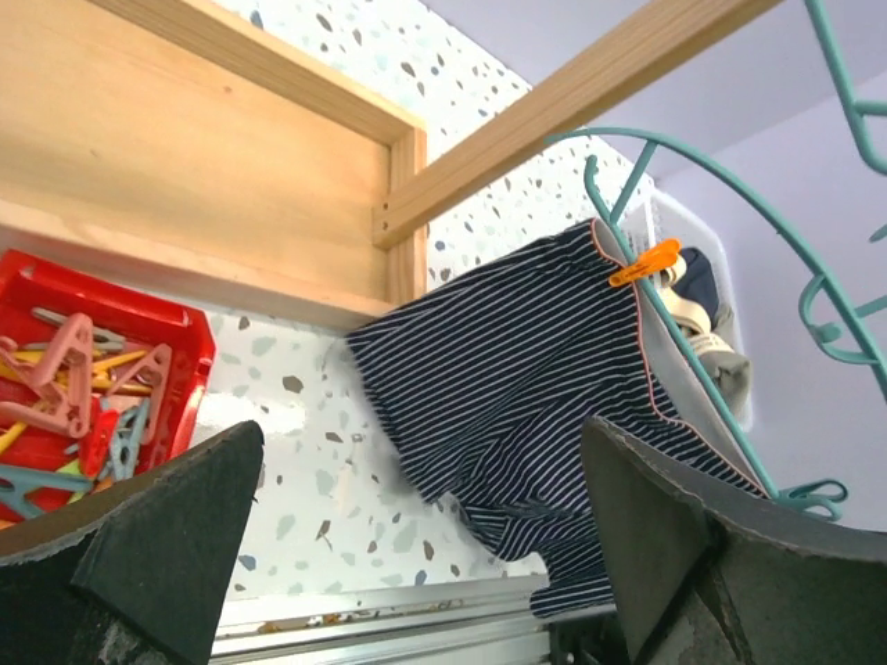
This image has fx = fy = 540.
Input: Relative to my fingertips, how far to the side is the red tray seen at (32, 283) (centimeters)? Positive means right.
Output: -24.1
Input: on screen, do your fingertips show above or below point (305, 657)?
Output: above
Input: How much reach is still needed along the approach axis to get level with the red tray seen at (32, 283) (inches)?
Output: 6.2
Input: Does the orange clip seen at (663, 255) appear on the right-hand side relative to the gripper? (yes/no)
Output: yes
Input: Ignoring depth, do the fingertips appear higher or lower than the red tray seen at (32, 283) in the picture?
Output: lower
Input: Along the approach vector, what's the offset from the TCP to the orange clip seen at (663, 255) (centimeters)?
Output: 20.8
